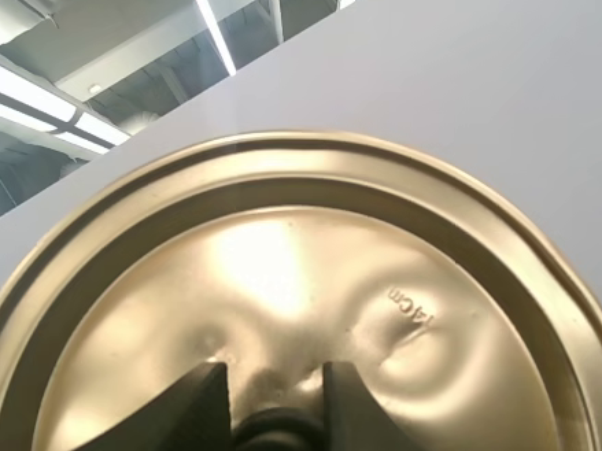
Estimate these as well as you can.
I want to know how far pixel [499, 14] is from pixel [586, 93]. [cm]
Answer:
About 8.2 centimeters.
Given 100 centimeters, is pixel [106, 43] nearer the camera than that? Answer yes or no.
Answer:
No.
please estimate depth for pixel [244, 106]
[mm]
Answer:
About 366 millimeters.
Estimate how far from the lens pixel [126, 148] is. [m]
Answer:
About 0.369 meters.
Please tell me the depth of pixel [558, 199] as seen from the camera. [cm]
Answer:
About 31.4 centimeters.
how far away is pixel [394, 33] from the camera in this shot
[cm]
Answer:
About 37.1 centimeters.
